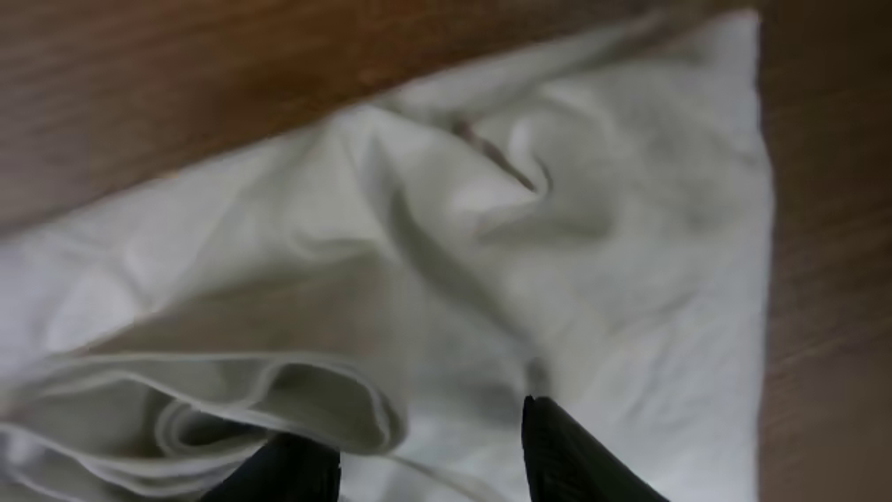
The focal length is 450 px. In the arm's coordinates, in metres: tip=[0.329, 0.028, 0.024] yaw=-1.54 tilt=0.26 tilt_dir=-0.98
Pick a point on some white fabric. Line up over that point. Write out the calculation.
White fabric: pixel (484, 244)
Spot straight below the gripper: (417, 348)
Error right in the image ≈ 0.019 m
Error up in the image ≈ 0.027 m
Image right, in the arm's axes = (cos(yaw), sin(yaw)) = (cos(-1.54), sin(-1.54)) = (0.031, -1.000)
Image up, in the arm's axes = (-sin(yaw), cos(yaw)) = (1.000, 0.031)
Move = error right · image right + error up · image up = 0.019 · (0.031, -1.000) + 0.027 · (1.000, 0.031) = (0.028, -0.018) m
New position = tip + move = (0.329, 0.028) + (0.028, -0.018) = (0.357, 0.010) m
Length of the move = √(0.028² + (-0.018)²) = 0.033 m
Already lined up (within 0.02 m)? 0.033 ≥ 0.02, so no
